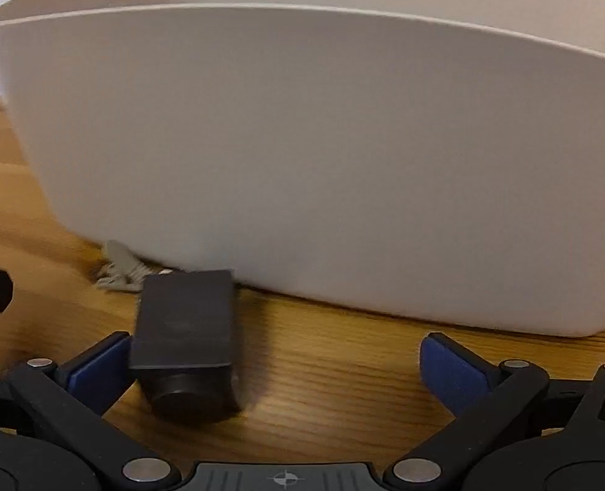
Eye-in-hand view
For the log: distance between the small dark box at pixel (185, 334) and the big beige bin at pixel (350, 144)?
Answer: About 73 millimetres.
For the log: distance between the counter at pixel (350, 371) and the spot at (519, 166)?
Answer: About 92 millimetres.
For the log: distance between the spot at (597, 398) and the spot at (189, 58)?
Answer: About 119 millimetres.
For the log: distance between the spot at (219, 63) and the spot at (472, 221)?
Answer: About 78 millimetres.
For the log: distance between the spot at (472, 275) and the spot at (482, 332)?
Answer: About 44 millimetres.
